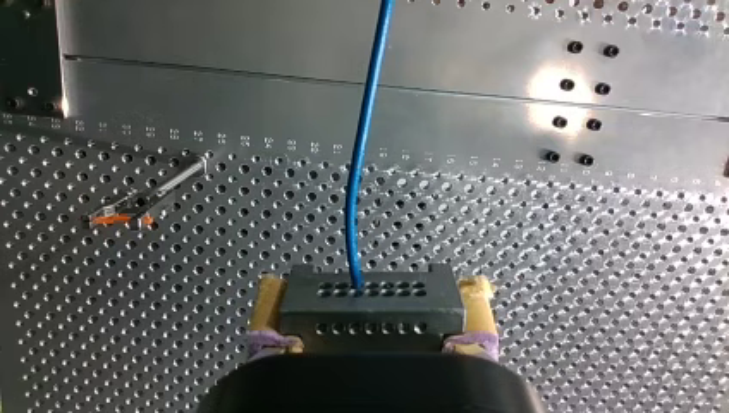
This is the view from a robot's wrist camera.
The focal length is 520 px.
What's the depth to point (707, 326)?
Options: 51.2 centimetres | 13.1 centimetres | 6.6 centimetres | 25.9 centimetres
51.2 centimetres
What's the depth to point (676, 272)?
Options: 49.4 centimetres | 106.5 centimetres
49.4 centimetres
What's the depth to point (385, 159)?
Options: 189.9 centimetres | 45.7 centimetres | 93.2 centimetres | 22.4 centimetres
45.7 centimetres
